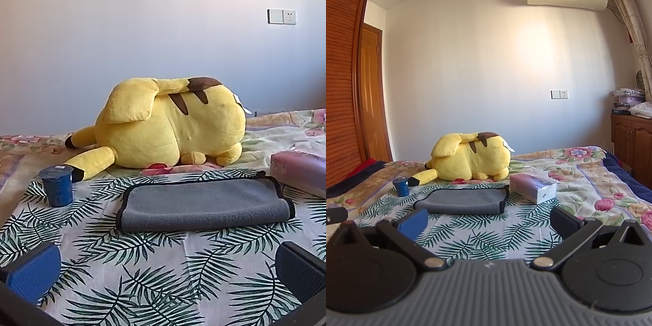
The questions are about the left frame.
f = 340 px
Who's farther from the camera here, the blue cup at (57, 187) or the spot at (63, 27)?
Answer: the spot at (63, 27)
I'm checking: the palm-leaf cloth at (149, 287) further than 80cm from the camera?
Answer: no
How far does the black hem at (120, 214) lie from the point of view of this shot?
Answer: 52.5cm
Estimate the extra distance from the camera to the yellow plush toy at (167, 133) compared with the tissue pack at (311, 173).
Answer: 20.8cm
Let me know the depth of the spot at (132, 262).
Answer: 44.4cm
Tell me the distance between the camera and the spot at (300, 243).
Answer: 45.1cm
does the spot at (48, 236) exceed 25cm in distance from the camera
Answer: yes
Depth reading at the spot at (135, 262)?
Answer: 44.3cm
